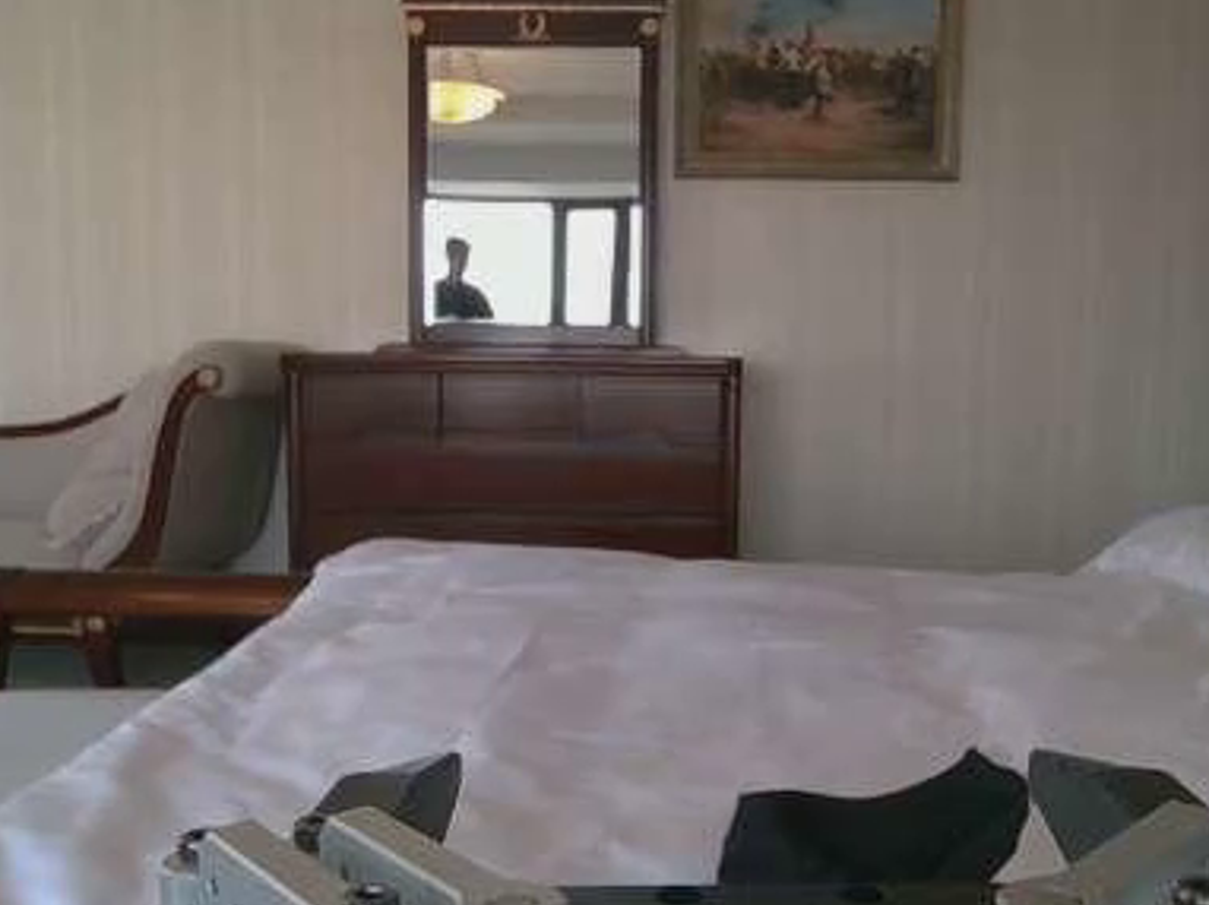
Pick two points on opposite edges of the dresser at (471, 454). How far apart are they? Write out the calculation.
True size ≈ 112.9 cm
Edge pixels: (289, 460), (738, 447)
Apparent size = √((738 - 289)² + (460 - 447)²) = 449 px
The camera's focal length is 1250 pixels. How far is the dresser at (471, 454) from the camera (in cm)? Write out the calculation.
Distance from the camera = focal length × true size / apparent size = 1250 × 112.9 / 449 = 314.3 cm
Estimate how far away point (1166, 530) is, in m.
1.684
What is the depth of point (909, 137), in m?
3.496
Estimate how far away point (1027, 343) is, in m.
3.562
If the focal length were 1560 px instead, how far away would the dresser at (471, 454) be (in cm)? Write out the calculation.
Distance from the camera = focal length × true size / apparent size = 1560 × 112.9 / 449 = 392.3 cm
